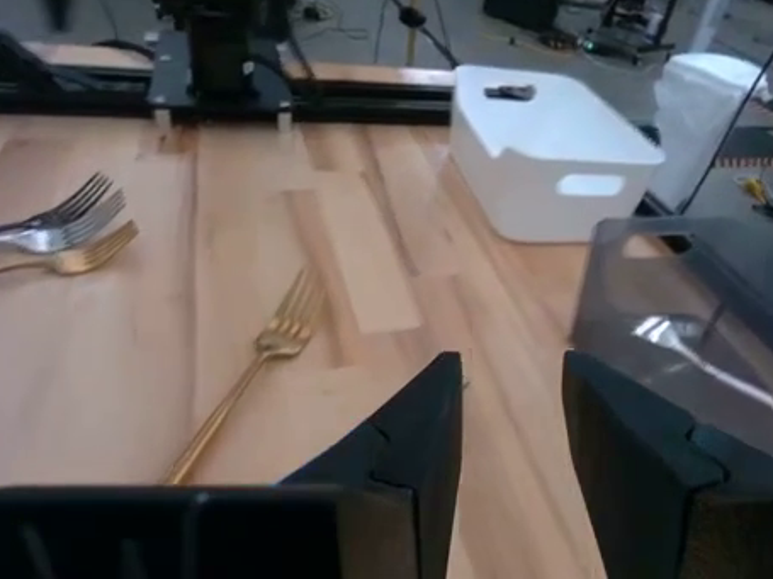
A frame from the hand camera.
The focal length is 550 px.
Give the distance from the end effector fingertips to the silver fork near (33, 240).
Roughly 367 millimetres

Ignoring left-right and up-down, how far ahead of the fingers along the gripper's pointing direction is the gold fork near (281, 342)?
Roughly 188 millimetres

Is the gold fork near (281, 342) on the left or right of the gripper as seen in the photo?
Left

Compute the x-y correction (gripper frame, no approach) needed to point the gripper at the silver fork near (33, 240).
Left by 283 millimetres and down by 43 millimetres

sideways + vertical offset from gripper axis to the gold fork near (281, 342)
Left by 119 millimetres and down by 91 millimetres

